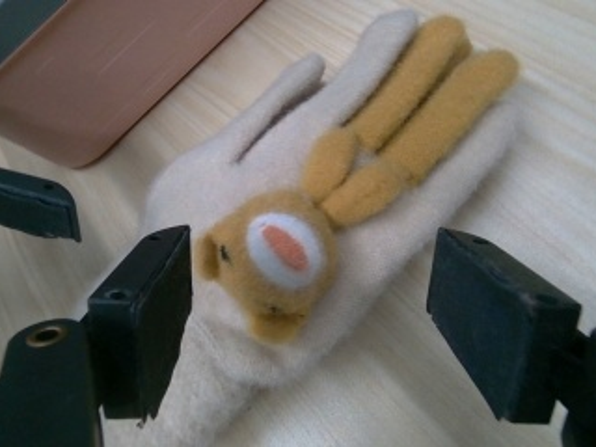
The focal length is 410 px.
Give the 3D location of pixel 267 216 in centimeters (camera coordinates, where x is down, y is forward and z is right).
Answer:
(-0.2, 11.9, -0.9)

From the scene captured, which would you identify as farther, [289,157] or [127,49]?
[127,49]

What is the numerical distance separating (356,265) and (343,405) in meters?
0.05

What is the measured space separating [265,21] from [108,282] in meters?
0.20

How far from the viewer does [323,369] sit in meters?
0.15

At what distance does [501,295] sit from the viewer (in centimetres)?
7.5

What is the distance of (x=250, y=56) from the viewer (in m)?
0.22

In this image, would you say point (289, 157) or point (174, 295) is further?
point (289, 157)

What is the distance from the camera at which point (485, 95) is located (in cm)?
14.4

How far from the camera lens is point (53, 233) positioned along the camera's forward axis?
0.15 m

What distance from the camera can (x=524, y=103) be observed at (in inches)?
6.50

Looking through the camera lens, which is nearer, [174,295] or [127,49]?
[174,295]

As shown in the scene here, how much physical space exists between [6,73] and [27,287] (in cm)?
11.3

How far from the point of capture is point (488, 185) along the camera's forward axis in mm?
157

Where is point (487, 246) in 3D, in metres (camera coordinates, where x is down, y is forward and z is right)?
(0.005, 0.088, 0.040)

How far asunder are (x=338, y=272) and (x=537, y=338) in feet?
0.23

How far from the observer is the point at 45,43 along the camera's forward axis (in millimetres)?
162
